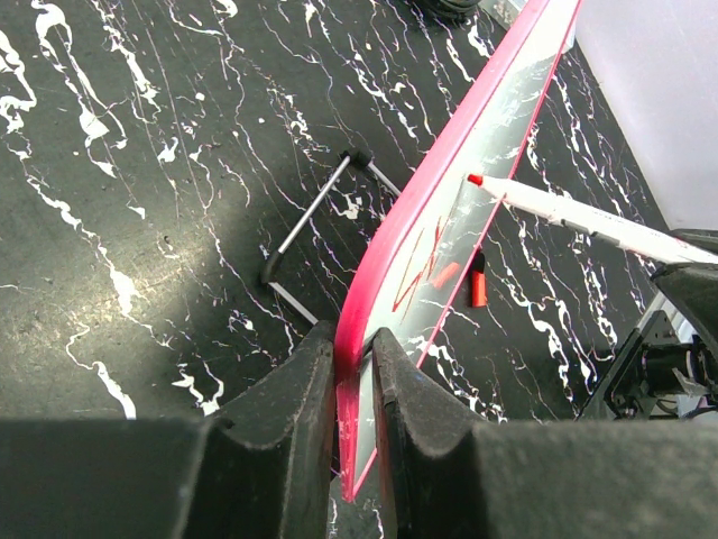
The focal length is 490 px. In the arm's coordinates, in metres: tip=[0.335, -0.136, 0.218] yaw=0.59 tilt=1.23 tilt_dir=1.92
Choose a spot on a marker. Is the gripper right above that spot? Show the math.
Marker: pixel (569, 213)
Going straight down, the gripper lands at: (180, 372)
Gap right in the picture ≈ 0.068 m
Gap up in the picture ≈ 0.044 m
Picture right, in the arm's axes = (cos(yaw), sin(yaw)) = (cos(0.59), sin(0.59)) = (0.831, 0.556)
Picture up, in the arm's axes = (-sin(yaw), cos(yaw)) = (-0.556, 0.831)
Move = gap right * picture right + gap up * picture up = 0.068 * (0.831, 0.556) + 0.044 * (-0.556, 0.831) = (0.032, 0.074) m
Target = tip + move = (0.335, -0.136) + (0.032, 0.074) = (0.367, -0.062) m
Length of the move = sqrt(0.032^2 + 0.074^2) = 0.081 m
Lined up (within 0.02 m)? 0.081 >= 0.02, so no
